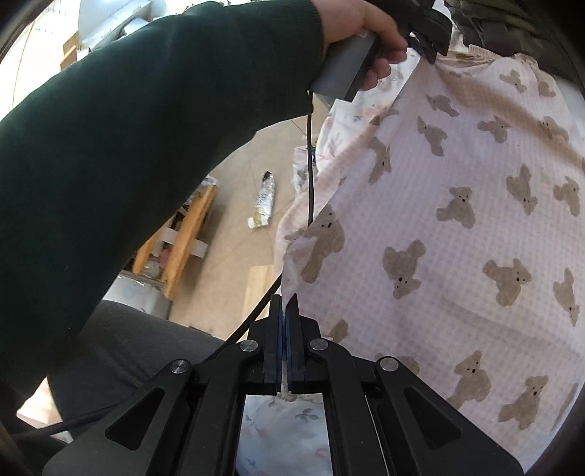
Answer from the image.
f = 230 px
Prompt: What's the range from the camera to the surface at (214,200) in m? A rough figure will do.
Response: Approx. 1.6 m.

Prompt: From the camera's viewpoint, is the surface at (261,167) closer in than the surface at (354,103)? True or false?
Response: False.

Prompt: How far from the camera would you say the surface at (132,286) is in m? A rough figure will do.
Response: Approx. 1.4 m.

